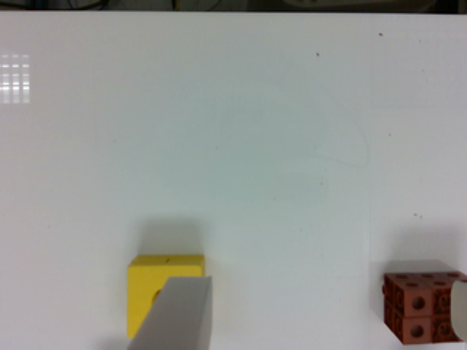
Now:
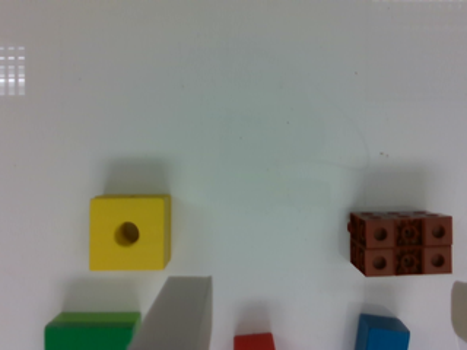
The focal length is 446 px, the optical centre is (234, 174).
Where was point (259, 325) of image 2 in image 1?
out of view
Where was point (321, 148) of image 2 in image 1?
[355, 208]
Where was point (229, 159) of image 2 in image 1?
[263, 220]
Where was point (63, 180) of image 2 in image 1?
[98, 240]
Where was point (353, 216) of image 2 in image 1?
[389, 279]
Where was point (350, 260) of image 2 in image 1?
[384, 321]
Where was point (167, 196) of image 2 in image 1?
[201, 257]
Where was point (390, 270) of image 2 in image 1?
[427, 338]
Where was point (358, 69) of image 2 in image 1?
[392, 131]
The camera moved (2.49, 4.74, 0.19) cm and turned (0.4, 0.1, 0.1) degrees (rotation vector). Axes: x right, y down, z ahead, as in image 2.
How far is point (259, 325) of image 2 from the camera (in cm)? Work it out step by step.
Match in image 1: out of view, so can't triangulate
Estimated depth ≈ 33.5 cm
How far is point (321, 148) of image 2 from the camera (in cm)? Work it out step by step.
Match in image 1: (355, 208)
Lens distortion: small
With the camera's turn undone = (355, 208) rotated by (-0.4, -0.1, -0.1) degrees = (354, 211)
Shift in y = 211 − 148 = 63 px
Pixels from centre = 211 − 174 = 37 px
Depth = (focal length × move down − pixels from centre × move ahead) ÷ shift = (446 × 4.74 − 37 × 0.19) ÷ 63 = (2114.04 − 7.03) ÷ 63 = 2107.01 ÷ 63 = 33.4 cm
